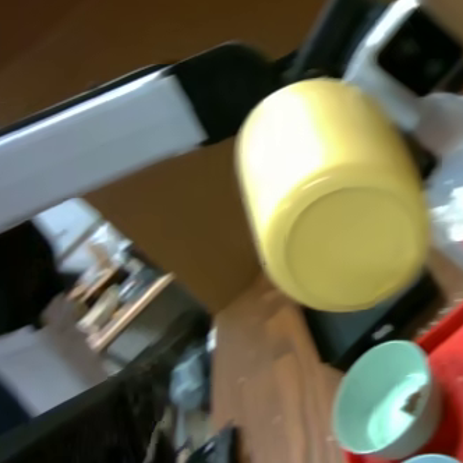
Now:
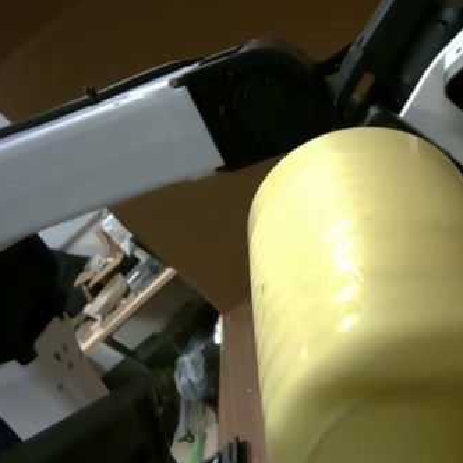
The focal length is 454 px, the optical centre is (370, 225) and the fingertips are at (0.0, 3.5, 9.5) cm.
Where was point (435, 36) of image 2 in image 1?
[364, 30]
